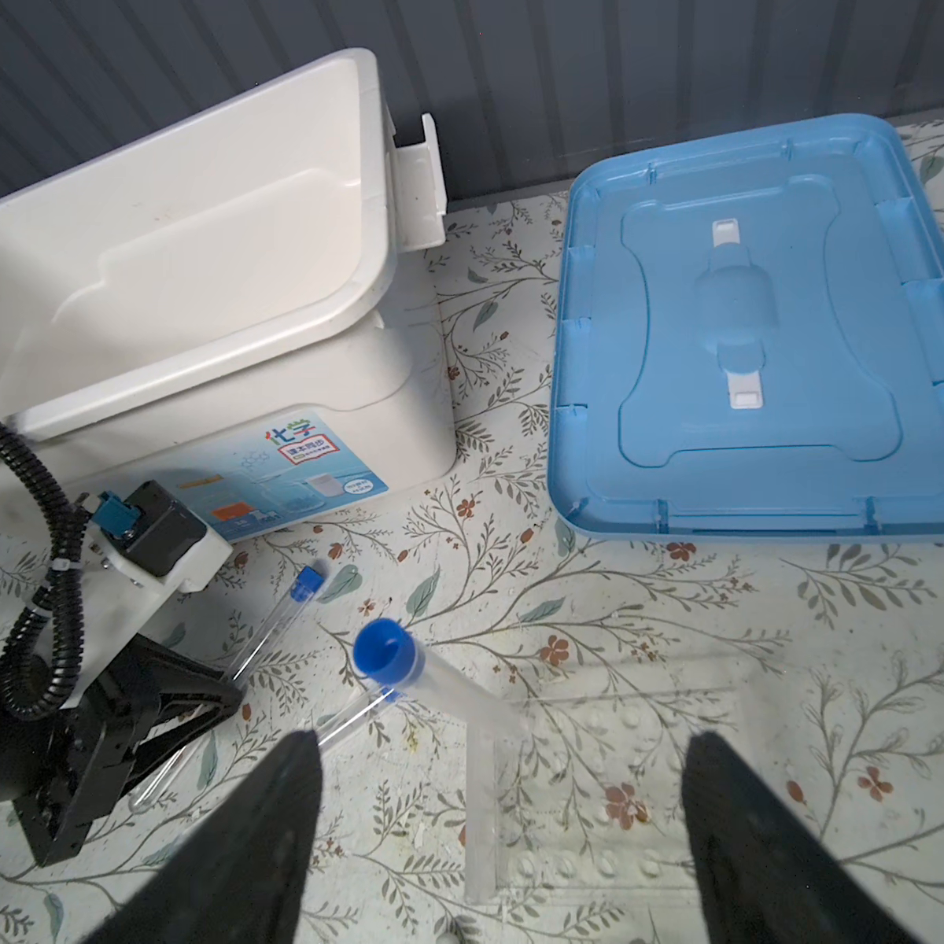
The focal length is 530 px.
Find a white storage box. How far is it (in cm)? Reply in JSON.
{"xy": [181, 306], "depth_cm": 43.9}
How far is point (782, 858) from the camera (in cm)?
6.6
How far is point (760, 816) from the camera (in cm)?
7.3
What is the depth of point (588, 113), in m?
0.476
